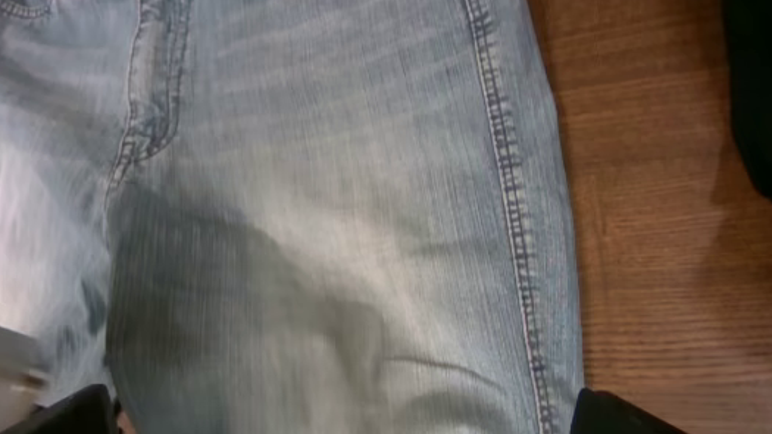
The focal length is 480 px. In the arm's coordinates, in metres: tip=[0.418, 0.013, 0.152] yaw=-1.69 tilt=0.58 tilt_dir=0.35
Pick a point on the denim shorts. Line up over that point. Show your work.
Denim shorts: at (238, 190)
Going straight down, the gripper lands at: (444, 327)
Offset right in the image: about -0.125 m
Offset up in the image: about 0.078 m
Image right, in the arm's axes = (cos(yaw), sin(yaw)) = (cos(-1.69), sin(-1.69)) = (-0.119, -0.993)
Image up, in the arm's axes = (-sin(yaw), cos(yaw)) = (0.993, -0.119)
Move = offset right * image right + offset up * image up = -0.125 * (-0.119, -0.993) + 0.078 * (0.993, -0.119) = (0.092, 0.115) m
Target = tip + move = (0.418, 0.013) + (0.092, 0.115) = (0.510, 0.128) m
Distance to move = sqrt(0.092^2 + 0.115^2) = 0.147 m
Already lined up (within 0.02 m)? 0.147 >= 0.02, so no
